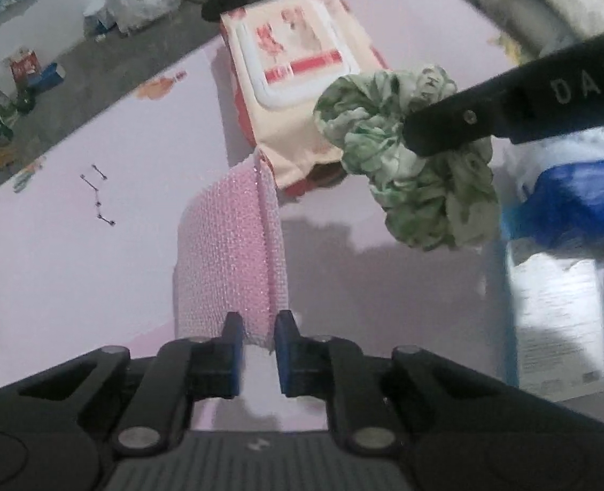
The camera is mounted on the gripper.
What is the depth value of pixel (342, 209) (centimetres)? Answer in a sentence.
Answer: From where the picture was taken, pixel (342, 209) is about 28.9 cm away.
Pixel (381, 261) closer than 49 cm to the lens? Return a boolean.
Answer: true
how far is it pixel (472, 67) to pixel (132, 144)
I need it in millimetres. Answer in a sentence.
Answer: Going straight from pixel (472, 67) to pixel (132, 144) covers 323 mm.
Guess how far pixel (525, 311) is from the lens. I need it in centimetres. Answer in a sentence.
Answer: Pixel (525, 311) appears at a camera distance of 23.7 cm.
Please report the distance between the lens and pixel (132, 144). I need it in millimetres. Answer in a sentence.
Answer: The estimated depth of pixel (132, 144) from the camera is 359 mm.
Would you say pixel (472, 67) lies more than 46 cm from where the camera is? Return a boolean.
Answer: false
